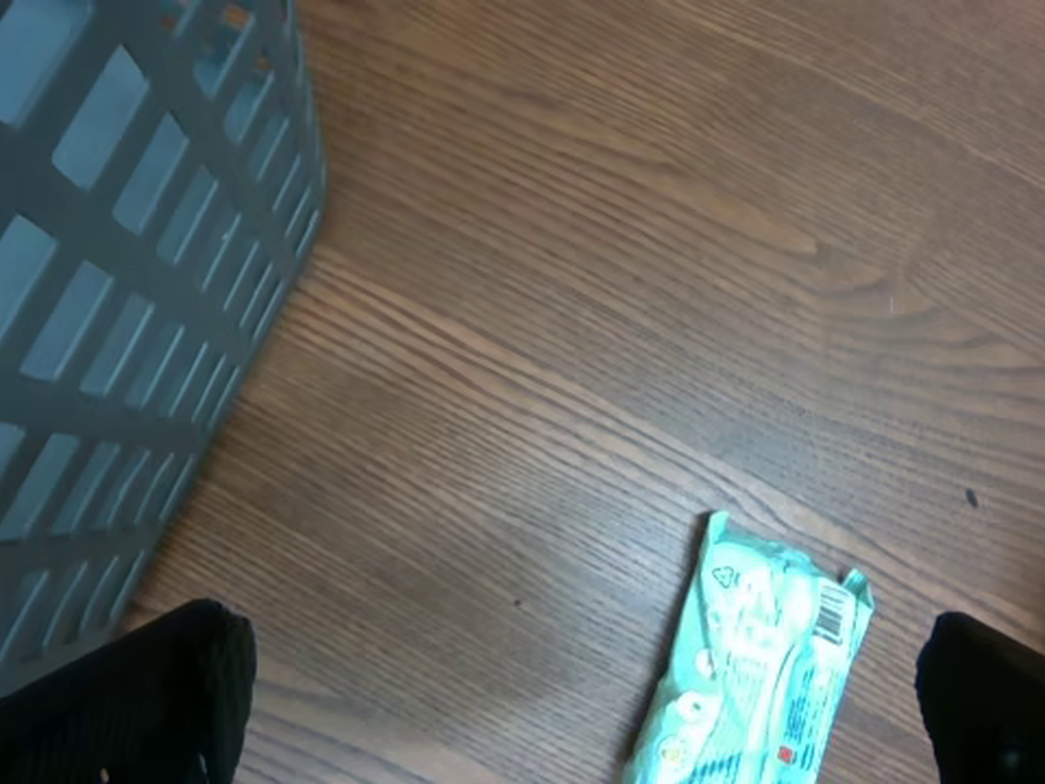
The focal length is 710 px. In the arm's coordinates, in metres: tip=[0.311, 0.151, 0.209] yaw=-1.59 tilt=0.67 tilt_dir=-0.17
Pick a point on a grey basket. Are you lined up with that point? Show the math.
Grey basket: pixel (103, 173)
Going straight down, the gripper lands at: (513, 571)
Error right in the picture ≈ -0.092 m
Error up in the picture ≈ 0.085 m
Picture right, in the arm's axes = (cos(yaw), sin(yaw)) = (cos(-1.59), sin(-1.59)) = (-0.019, -1.000)
Picture up, in the arm's axes = (-sin(yaw), cos(yaw)) = (1.000, -0.019)
Move = error right * picture right + error up * picture up = -0.092 * (-0.019, -1.000) + 0.085 * (1.000, -0.019) = (0.087, 0.090) m
Target = tip + move = (0.311, 0.151) + (0.087, 0.090) = (0.398, 0.241) m
Distance to move = sqrt(0.087^2 + 0.090^2) = 0.125 m
Lined up (within 0.02 m)? 0.125 >= 0.02, so no
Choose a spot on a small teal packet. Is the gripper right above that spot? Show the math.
Small teal packet: pixel (771, 632)
Going straight down, the gripper lands at: (513, 571)
Error right in the picture ≈ 0.105 m
Error up in the picture ≈ -0.023 m
Picture right, in the arm's axes = (cos(yaw), sin(yaw)) = (cos(-1.59), sin(-1.59)) = (-0.019, -1.000)
Picture up, in the arm's axes = (-sin(yaw), cos(yaw)) = (1.000, -0.019)
Move = error right * picture right + error up * picture up = 0.105 * (-0.019, -1.000) + (-0.023) * (1.000, -0.019) = (-0.025, -0.105) m
Target = tip + move = (0.311, 0.151) + (-0.025, -0.105) = (0.286, 0.046) m
Distance to move = sqrt((-0.025)^2 + (-0.105)^2) = 0.108 m
Lined up (within 0.02 m)? 0.108 >= 0.02, so no
